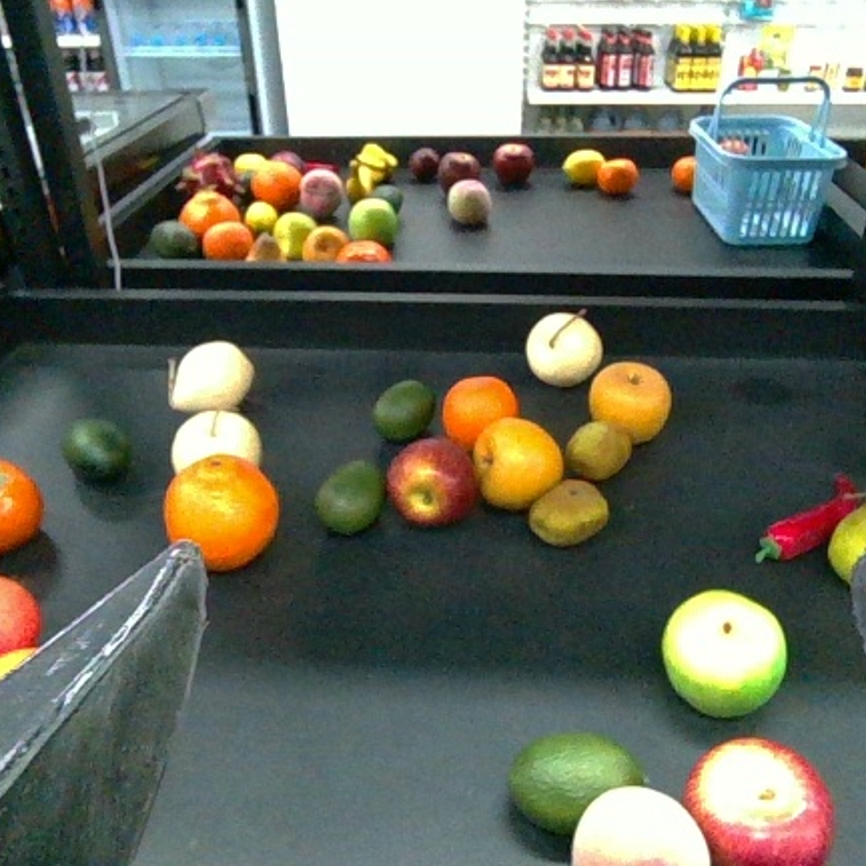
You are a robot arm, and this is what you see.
Suppose a cable pulls the round orange-yellow fruit @ (516, 464) and the red apple @ (758, 808) toward the lens at the same speed. Does the red apple @ (758, 808) arrive first? -> yes
In a left-to-right mirrored copy of this picture, which half holds the red apple @ (758, 808): right or left? -> left
If the robot grabbed at the view's centre and missed the green apple @ (724, 650), which way should the next attempt move, left or right? -> right
To decrease the gap between the green apple @ (724, 650) and the round orange-yellow fruit @ (516, 464) by moving only the green apple @ (724, 650), do I sweep it left or right in the image? -> left
To push the round orange-yellow fruit @ (516, 464) toward the red apple @ (758, 808), should I put my hand on the left or right side of the round orange-yellow fruit @ (516, 464), as seen from the camera? -> left
Hooking the red chilli and towing it leftward across the picture would take it which way, away from the centre or toward the centre? -> toward the centre
